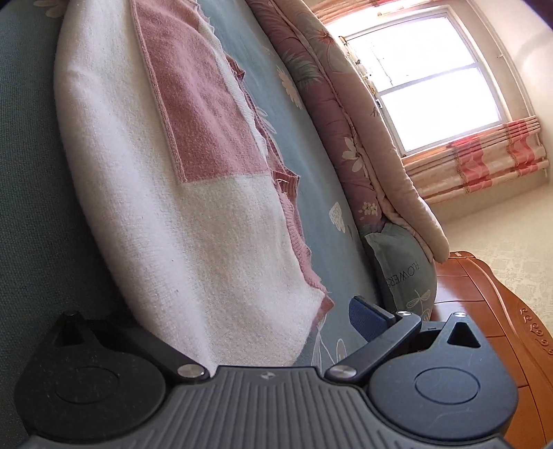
Question: Which sits further from the lens, pixel 134,78 or pixel 465,338? Tell me briefly.
Answer: Ranking pixel 465,338 and pixel 134,78 by depth, the farther comes out as pixel 134,78.

Question: Give the range difference of pixel 436,152 relative to pixel 105,322. Tell me briefly.
Answer: The extra depth of pixel 436,152 over pixel 105,322 is 66.7 inches.

Question: In this image, which is closer: pixel 262,142 or pixel 378,157? Tell me briefly.
Answer: Of pixel 262,142 and pixel 378,157, the one in front from the camera's view is pixel 262,142.

Question: How far from the camera would you say pixel 374,196 is? Tell me briefly.
Answer: Pixel 374,196 is at a depth of 30.7 inches.

Question: Give an estimate of the distance between pixel 378,157 and pixel 374,196. Tell me briefly.
Answer: The vector from pixel 378,157 to pixel 374,196 has a length of 5.0 inches.

Question: how far away is pixel 105,322 from pixel 465,338
Tell me briefly.
Answer: Pixel 465,338 and pixel 105,322 sit about 5.2 inches from each other.

